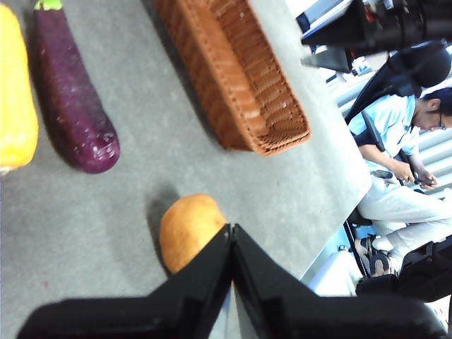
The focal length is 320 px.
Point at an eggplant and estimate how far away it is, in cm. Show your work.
Pixel: (71, 99)
Endpoints: (38, 99), (89, 78)
Apparent size = sqrt((89 - 38)^2 + (99 - 78)^2) = 55 px
Physical size ≈ 4.2 cm
Depth = focal length * physical size / apparent size = 320 * 4.2 / 55 = 24.4 cm
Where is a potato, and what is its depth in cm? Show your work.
Pixel: (187, 226)
Endpoints: (161, 253), (214, 200)
Apparent size = sqrt((214 - 161)^2 + (253 - 200)^2) = 75 px
Physical size ≈ 6.3 cm
Depth = focal length * physical size / apparent size = 320 * 6.3 / 75 = 26.9 cm
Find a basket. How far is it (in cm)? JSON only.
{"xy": [240, 85], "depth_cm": 48.2}
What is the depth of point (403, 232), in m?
1.711
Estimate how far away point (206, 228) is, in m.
0.260
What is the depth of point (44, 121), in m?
0.251
